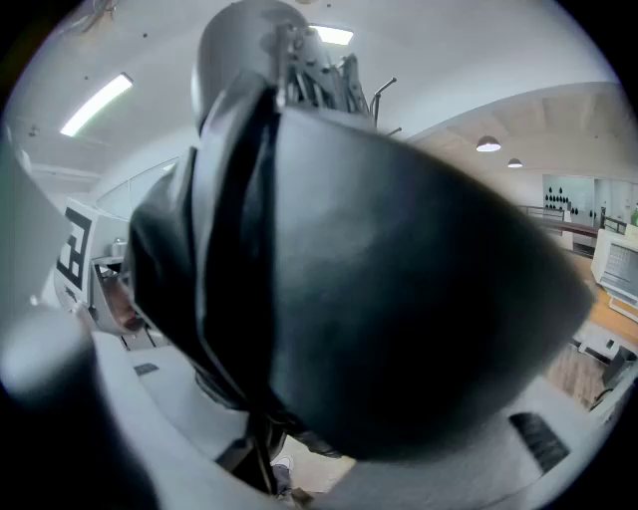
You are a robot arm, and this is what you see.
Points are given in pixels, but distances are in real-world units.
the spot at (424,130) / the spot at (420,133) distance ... 85 millimetres
